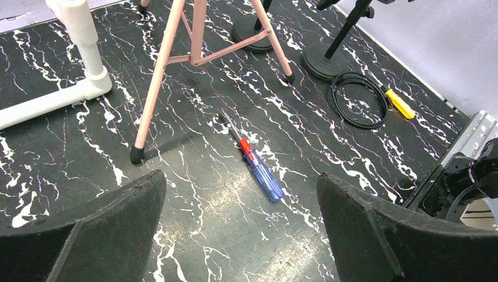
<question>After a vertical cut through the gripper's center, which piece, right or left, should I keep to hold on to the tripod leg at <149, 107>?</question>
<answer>Left.</answer>
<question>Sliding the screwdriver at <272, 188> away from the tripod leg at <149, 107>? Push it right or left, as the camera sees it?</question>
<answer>Right.</answer>
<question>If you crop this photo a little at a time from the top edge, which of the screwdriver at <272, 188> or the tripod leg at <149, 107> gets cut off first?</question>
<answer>The tripod leg.</answer>
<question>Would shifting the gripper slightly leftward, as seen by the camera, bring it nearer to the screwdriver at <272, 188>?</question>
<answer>No.</answer>
